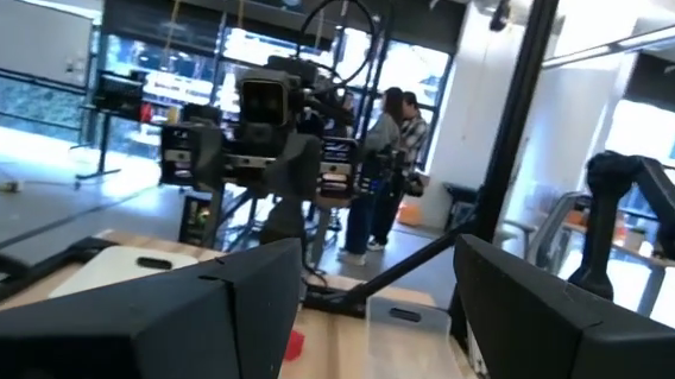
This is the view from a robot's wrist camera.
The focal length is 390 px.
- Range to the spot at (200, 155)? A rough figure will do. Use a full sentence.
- From the lens, the spot at (200, 155) is about 34cm away.
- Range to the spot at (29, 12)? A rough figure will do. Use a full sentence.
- From the lens, the spot at (29, 12) is about 405cm away.
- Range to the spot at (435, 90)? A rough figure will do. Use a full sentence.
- From the lens, the spot at (435, 90) is about 475cm away.
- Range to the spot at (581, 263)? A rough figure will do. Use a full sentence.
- From the lens, the spot at (581, 263) is about 76cm away.
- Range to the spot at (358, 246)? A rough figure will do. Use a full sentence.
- From the lens, the spot at (358, 246) is about 335cm away.
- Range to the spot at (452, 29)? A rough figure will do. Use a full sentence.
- From the lens, the spot at (452, 29) is about 466cm away.
